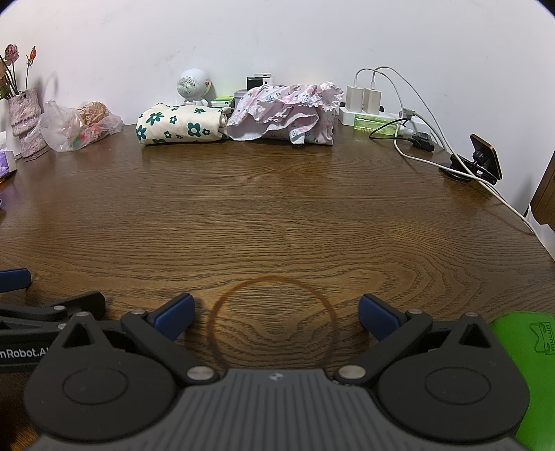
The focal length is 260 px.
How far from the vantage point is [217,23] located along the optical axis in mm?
436

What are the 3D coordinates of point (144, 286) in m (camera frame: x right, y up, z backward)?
(-0.079, -0.029, -0.132)

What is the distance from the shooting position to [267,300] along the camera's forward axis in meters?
0.132

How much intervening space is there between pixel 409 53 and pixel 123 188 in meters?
0.625

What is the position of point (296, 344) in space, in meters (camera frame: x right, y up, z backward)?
(0.006, -0.048, -0.107)

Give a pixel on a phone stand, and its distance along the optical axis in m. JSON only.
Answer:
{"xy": [480, 161], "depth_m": 0.277}

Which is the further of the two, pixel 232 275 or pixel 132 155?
pixel 132 155

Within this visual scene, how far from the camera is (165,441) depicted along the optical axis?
0.106ft

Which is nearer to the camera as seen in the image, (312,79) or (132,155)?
(132,155)

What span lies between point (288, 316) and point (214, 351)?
0.127 ft

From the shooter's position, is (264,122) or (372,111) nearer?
(264,122)

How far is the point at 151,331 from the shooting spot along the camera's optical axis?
0.228 feet

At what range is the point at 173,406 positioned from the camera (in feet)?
0.138

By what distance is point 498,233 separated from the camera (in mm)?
194

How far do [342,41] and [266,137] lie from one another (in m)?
0.342

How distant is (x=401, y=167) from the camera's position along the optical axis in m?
0.302

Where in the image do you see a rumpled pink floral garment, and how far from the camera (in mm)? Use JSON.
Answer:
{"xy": [287, 113], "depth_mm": 301}

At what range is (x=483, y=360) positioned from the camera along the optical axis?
0.049 meters

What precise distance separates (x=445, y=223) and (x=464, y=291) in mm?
84
